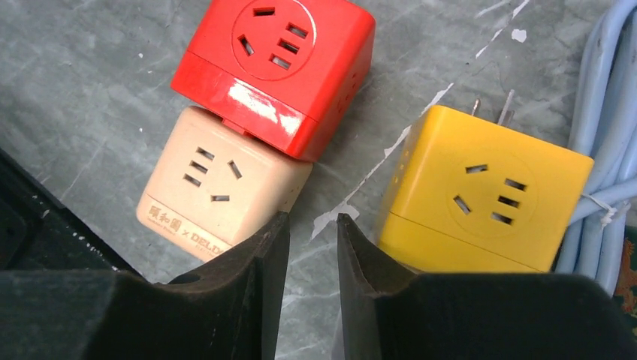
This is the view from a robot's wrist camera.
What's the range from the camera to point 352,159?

Estimated at 0.183 m.

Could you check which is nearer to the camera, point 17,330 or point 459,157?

It's point 17,330.

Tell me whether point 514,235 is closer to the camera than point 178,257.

Yes

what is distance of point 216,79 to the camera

It's about 0.120 m away.

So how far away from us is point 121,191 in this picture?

I'd estimate 0.212 m.

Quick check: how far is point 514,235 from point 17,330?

About 0.127 m, straight-line.

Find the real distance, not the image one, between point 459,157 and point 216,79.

Roughly 0.092 m.

